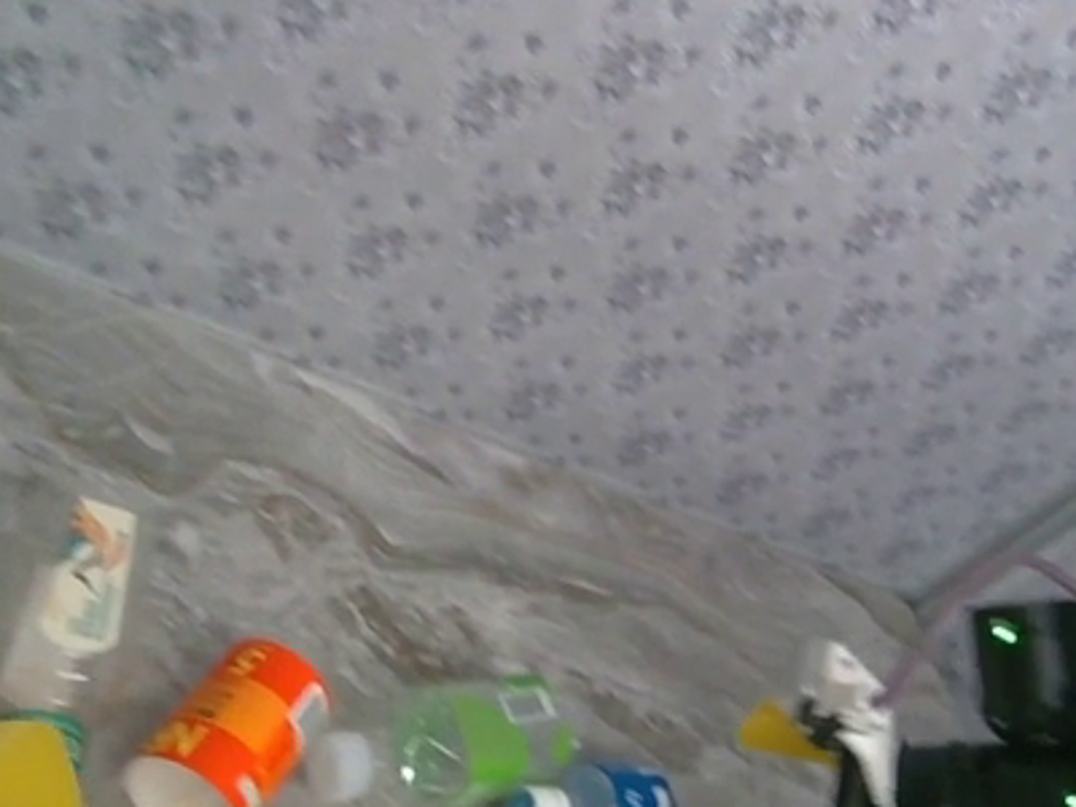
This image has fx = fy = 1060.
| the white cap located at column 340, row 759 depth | 49.6 cm |
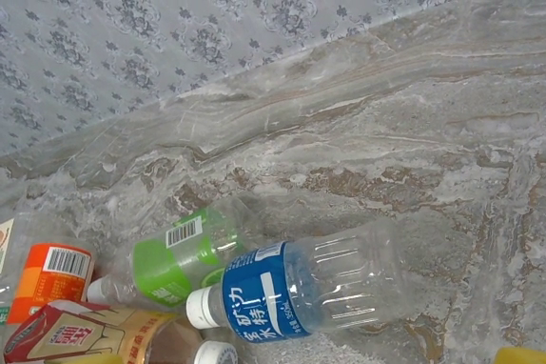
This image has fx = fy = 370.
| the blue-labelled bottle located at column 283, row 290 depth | 23.1 cm |
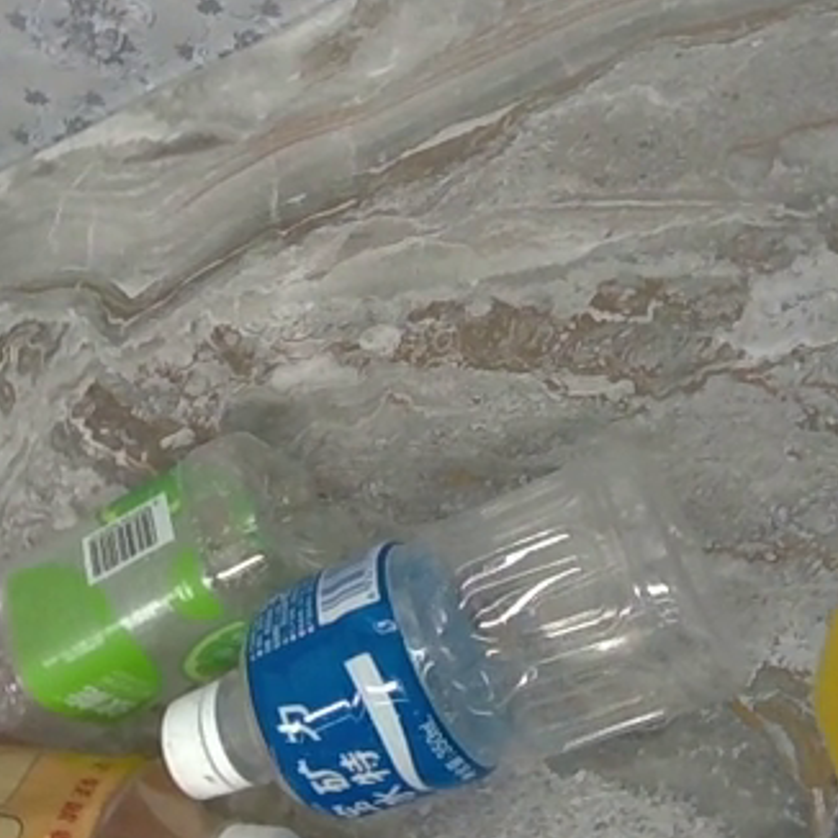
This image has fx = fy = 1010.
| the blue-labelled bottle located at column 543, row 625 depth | 23.6 cm |
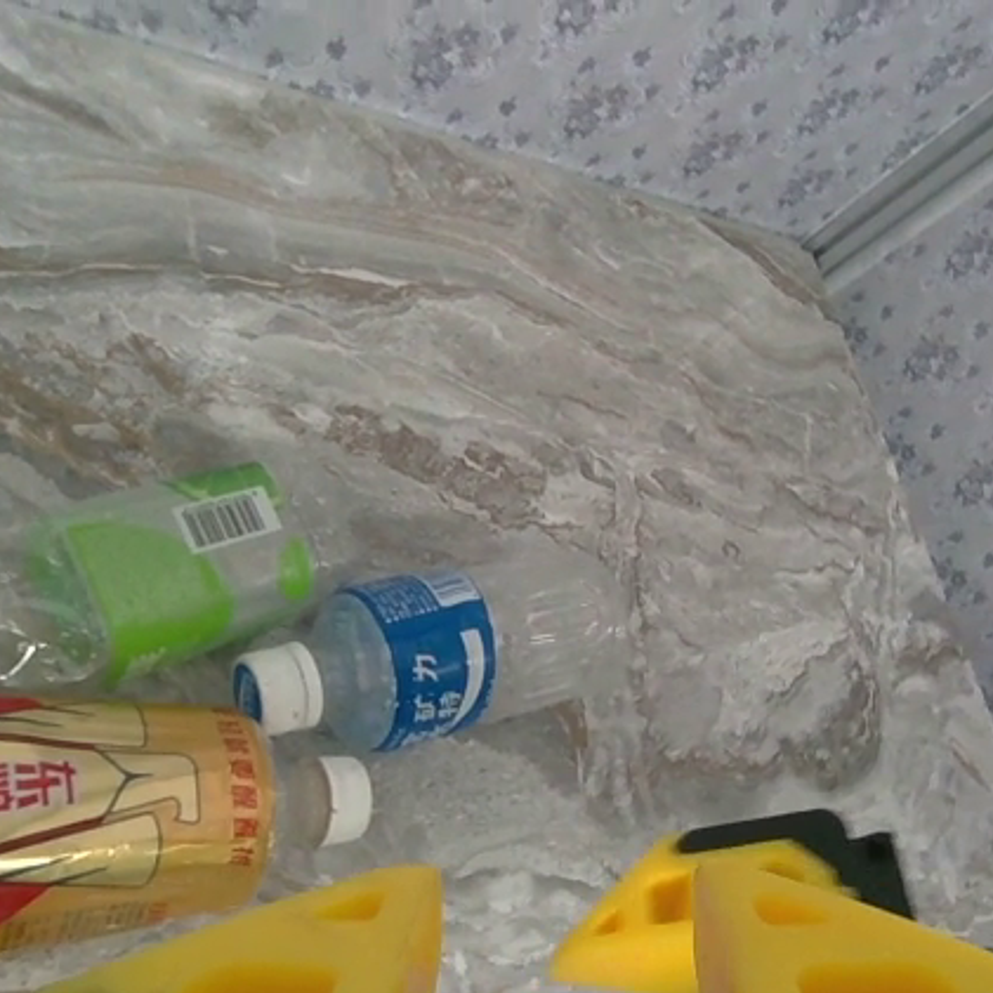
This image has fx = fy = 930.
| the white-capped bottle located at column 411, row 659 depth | 32.7 cm |
